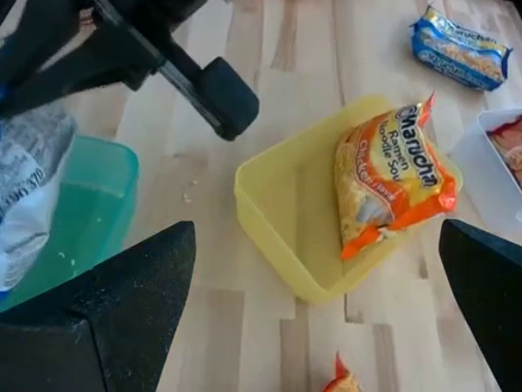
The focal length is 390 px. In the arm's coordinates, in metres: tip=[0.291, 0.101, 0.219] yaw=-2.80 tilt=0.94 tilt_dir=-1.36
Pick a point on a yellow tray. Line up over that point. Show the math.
Yellow tray: at (284, 179)
Spot straight below the gripper: (250, 356)
Gap right in the picture ≈ 0.023 m
Gap up in the picture ≈ 0.163 m
Picture right, in the arm's axes = (cos(yaw), sin(yaw)) = (cos(-2.80), sin(-2.80)) = (-0.942, -0.335)
Picture up, in the arm's axes = (-sin(yaw), cos(yaw)) = (0.335, -0.942)
Move = gap right · picture right + gap up · picture up = 0.023 · (-0.942, -0.335) + 0.163 · (0.335, -0.942) = (0.033, -0.161) m
New position = tip + move = (0.291, 0.101) + (0.033, -0.161) = (0.324, -0.060) m
Length of the move = √(0.033² + (-0.161)²) = 0.164 m
Lined up already (within 0.02 m)? 0.164 ≥ 0.02, so no
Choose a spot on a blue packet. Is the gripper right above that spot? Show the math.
Blue packet: at (5, 153)
Spot straight below the gripper: (250, 356)
Gap right in the picture ≈ -0.132 m
Gap up in the picture ≈ 0.060 m
Picture right, in the arm's axes = (cos(yaw), sin(yaw)) = (cos(-2.80), sin(-2.80)) = (-0.942, -0.335)
Picture up, in the arm's axes = (-sin(yaw), cos(yaw)) = (0.335, -0.942)
Move = gap right · picture right + gap up · picture up = -0.132 · (-0.942, -0.335) + 0.060 · (0.335, -0.942) = (0.144, -0.012) m
New position = tip + move = (0.291, 0.101) + (0.144, -0.012) = (0.435, 0.089) m
Length of the move = √(0.144² + (-0.012)²) = 0.144 m
Lined up (within 0.02 m)? 0.144 ≥ 0.02, so no
